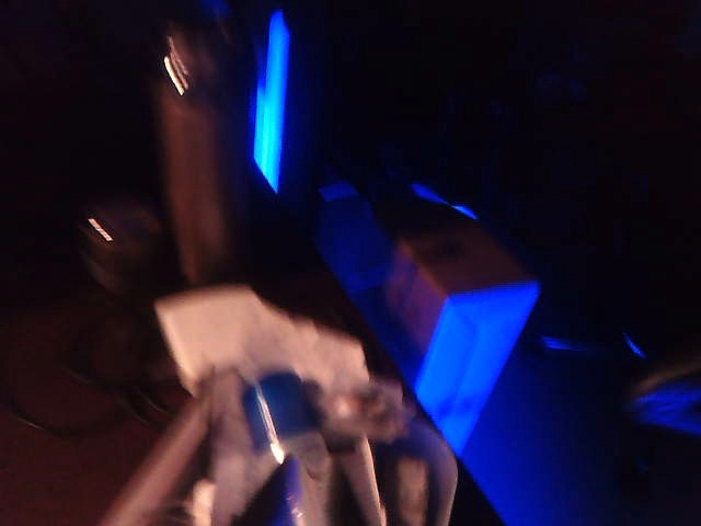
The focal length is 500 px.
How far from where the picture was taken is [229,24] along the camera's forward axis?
36.2 cm

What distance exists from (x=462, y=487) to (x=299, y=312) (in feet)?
0.640

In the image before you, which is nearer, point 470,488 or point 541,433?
point 470,488

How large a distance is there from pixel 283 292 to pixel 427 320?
145mm

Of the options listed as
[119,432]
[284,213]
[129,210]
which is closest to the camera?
[119,432]

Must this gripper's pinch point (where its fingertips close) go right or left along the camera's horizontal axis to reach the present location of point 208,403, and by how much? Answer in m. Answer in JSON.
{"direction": "left", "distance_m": 0.073}

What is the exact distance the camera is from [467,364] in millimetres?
537

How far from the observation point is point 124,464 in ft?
1.076

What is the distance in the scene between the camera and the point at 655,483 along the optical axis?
3.578ft

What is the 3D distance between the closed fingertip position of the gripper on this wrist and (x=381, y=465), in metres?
0.212

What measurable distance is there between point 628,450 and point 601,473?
10.4 cm

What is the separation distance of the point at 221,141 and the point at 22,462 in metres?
0.252

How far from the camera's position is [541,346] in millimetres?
1372

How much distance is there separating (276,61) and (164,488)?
0.545 m

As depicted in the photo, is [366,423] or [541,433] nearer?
[366,423]

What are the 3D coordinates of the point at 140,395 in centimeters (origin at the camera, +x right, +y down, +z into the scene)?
(-16.0, 9.6, 36.6)

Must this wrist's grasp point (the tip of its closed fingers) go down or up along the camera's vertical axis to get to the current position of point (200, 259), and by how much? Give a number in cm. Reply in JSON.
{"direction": "up", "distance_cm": 4.2}

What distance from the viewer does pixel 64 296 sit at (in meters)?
0.420

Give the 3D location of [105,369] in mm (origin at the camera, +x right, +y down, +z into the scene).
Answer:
(-191, 79, 376)

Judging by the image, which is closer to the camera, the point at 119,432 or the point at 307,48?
the point at 119,432

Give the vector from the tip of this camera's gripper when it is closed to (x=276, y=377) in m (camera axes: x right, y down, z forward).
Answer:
(-0.037, 0.025, 0.182)

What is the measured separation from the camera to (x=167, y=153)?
381mm

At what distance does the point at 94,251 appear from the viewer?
414 mm

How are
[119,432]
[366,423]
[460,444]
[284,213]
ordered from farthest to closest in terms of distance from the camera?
[460,444], [284,213], [119,432], [366,423]

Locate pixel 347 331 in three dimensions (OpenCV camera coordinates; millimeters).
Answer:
(-11, 60, 443)

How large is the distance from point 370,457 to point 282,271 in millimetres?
241

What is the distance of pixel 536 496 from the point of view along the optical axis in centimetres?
104.5
